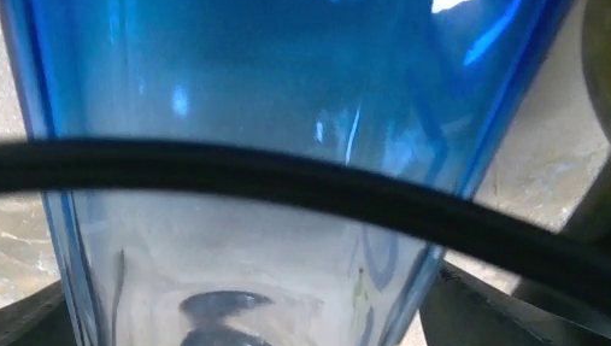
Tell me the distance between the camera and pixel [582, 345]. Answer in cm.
The depth at pixel [582, 345] is 8.5 cm.
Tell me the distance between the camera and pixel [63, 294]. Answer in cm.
The depth at pixel [63, 294] is 10.8 cm.
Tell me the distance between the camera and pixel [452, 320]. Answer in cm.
The depth at pixel [452, 320] is 12.1 cm.
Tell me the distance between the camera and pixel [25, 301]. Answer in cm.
The depth at pixel [25, 301] is 10.8 cm.
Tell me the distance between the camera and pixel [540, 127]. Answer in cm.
The depth at pixel [540, 127] is 16.4 cm.
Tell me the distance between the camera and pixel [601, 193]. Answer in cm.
The depth at pixel [601, 193] is 12.0 cm.
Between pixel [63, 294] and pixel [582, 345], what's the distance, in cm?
The 3D distance between pixel [63, 294] and pixel [582, 345] comes to 9.9 cm.
